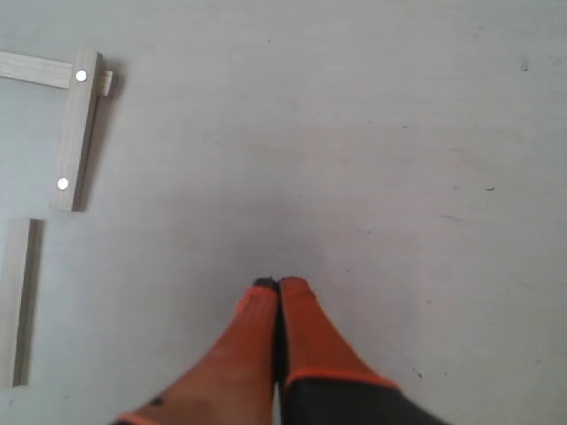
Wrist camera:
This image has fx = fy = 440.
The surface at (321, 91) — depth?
11.2 inches
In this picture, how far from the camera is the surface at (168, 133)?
11.7 inches
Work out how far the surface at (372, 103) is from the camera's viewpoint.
11.0 inches
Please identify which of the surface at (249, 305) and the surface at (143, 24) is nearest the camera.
the surface at (249, 305)
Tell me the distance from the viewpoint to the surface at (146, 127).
11.8 inches
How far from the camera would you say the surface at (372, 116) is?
10.9 inches
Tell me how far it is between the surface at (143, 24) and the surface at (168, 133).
3.2 inches
